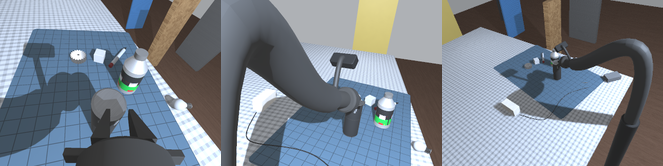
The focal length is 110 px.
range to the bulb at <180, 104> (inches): 11.6
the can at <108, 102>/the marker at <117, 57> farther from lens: marker
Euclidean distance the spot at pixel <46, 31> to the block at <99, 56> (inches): 11.2
